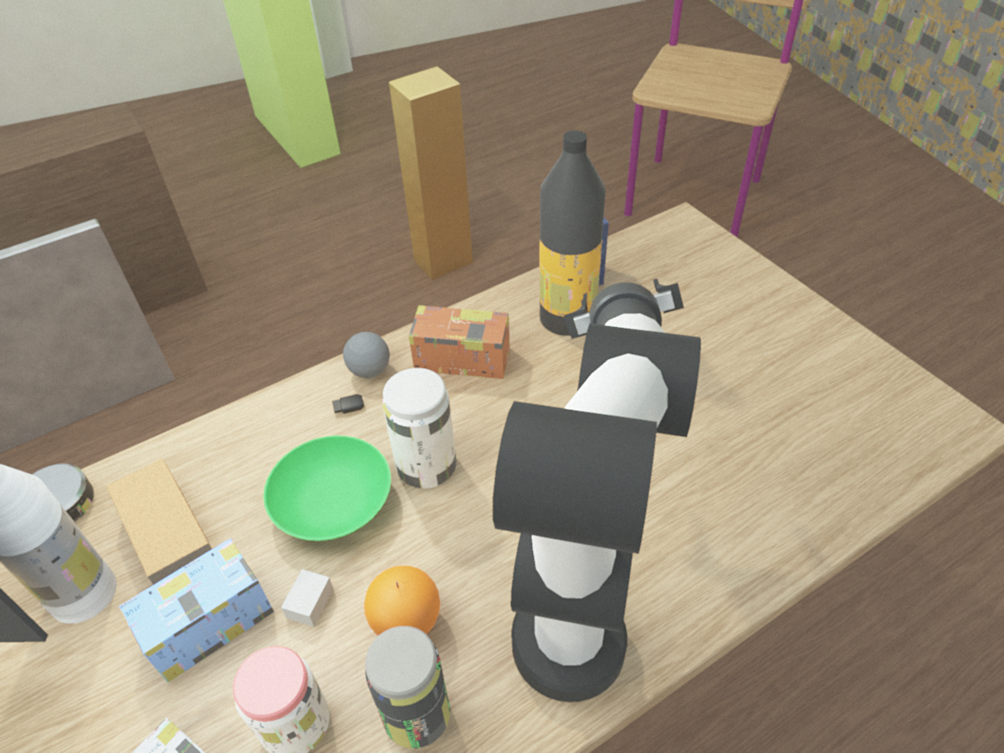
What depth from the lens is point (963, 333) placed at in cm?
238.2

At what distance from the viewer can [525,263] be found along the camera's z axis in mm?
2669

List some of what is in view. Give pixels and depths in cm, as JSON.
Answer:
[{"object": "box", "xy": [197, 610], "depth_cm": 82.7}]

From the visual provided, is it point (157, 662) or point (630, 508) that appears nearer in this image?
point (630, 508)

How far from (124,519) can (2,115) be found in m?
3.27

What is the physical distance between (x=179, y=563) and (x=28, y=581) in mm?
147

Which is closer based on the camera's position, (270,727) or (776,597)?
(270,727)

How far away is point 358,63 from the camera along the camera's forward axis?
3.73 metres

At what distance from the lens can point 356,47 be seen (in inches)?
147.51

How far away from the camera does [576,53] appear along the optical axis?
3.73 meters

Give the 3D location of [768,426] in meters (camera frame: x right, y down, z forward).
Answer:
(0.362, 0.068, 1.068)

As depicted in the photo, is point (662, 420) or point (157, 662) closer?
point (662, 420)

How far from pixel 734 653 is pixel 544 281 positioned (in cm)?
104.7

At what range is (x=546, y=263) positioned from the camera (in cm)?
111.9

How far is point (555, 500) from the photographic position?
1.721 ft

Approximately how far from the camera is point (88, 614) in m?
0.90

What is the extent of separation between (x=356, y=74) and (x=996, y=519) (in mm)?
3104

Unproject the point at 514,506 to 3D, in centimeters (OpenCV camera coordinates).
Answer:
(0.9, 8.8, 53.3)
